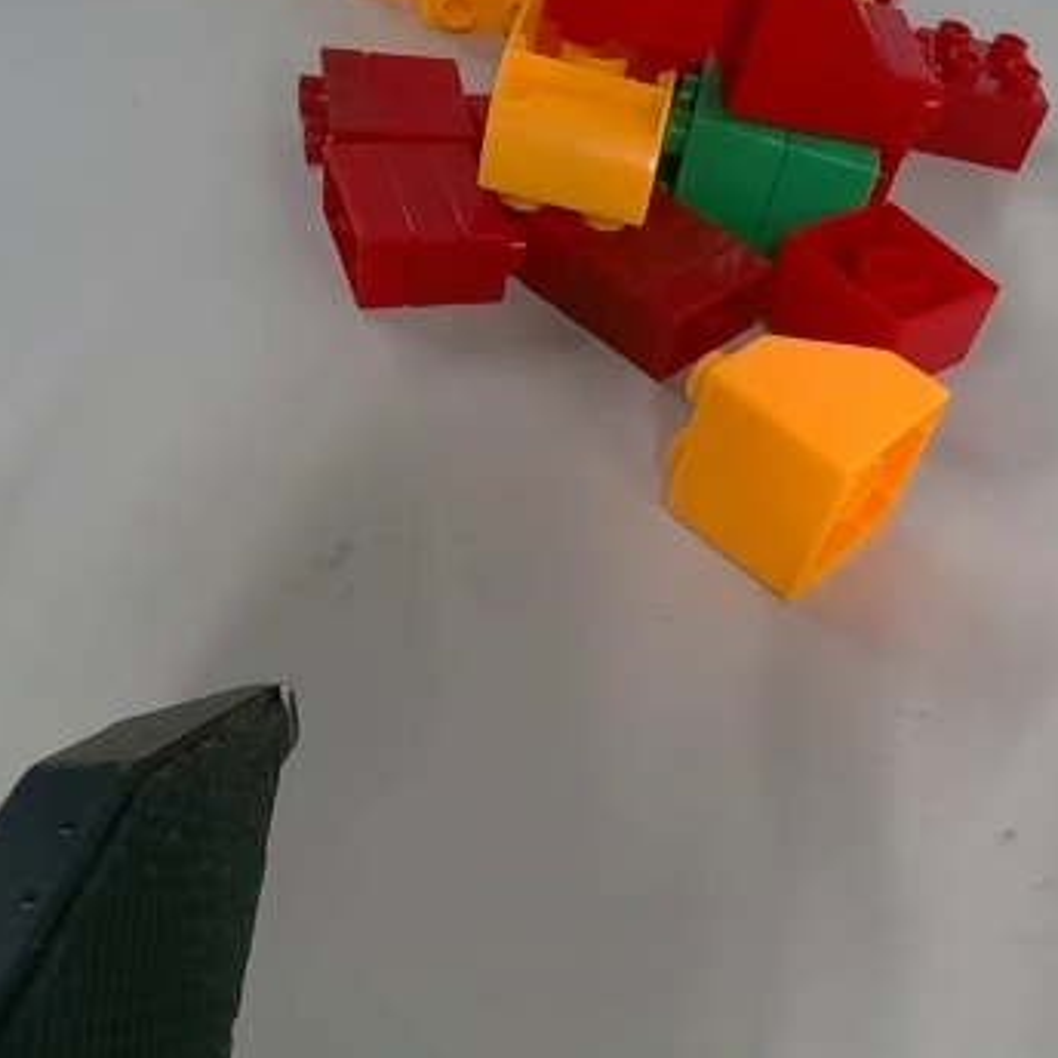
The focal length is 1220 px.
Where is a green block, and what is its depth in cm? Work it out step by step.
Location: (828, 179)
Opposite edges: (776, 186), (852, 211)
Apparent span = sqrt((852 - 776)^2 + (211 - 186)^2) = 80 px
Actual span: about 1.6 cm
Distance from the camera = focal length * actual span / apparent span = 1220 * 1.6 / 80 = 24.4 cm
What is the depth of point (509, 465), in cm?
20.8
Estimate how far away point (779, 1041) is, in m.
0.15
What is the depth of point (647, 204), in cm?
21.2
